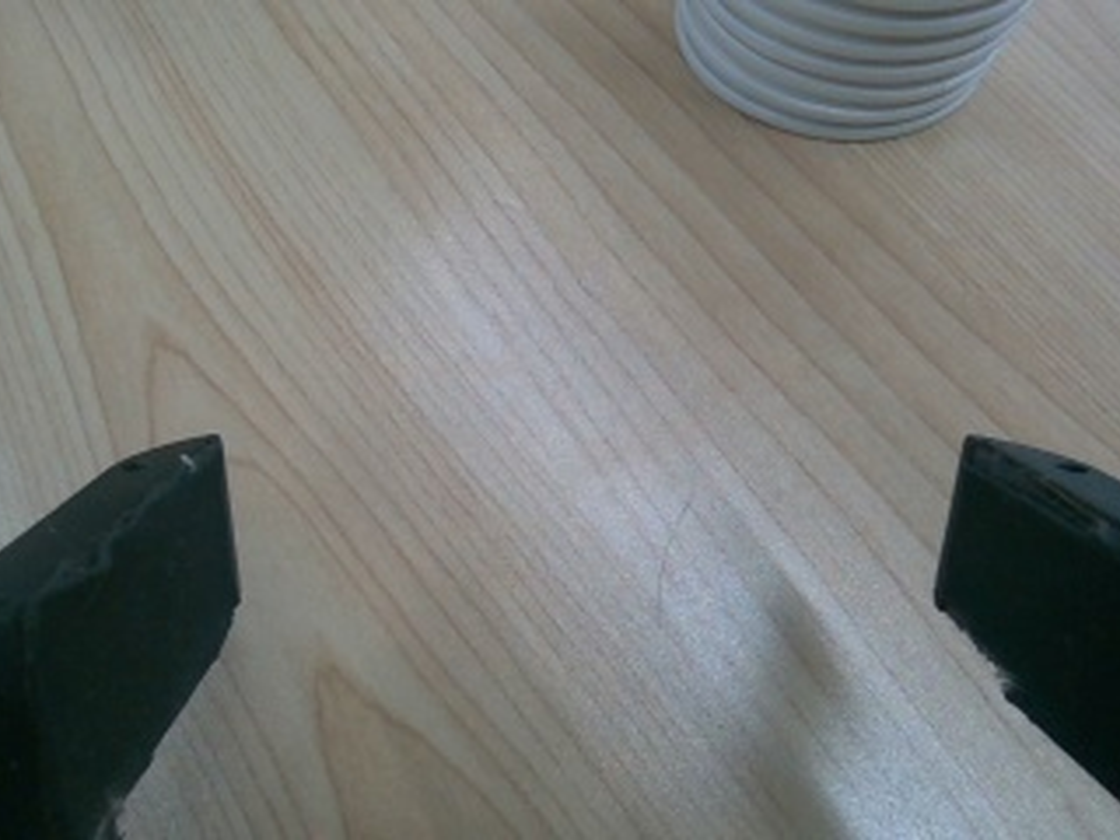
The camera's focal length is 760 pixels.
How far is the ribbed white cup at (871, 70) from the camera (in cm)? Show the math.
Real span ~ 5.9 cm
Endpoints: (694, 70), (985, 70)
Span in the image = 985 - 694 = 291 px
Distance from the camera = focal length * real span / span in the image = 760 * 5.9 / 291 = 15.4 cm
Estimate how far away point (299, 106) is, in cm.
17.1
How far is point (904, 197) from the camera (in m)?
0.158
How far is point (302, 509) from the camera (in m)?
0.130
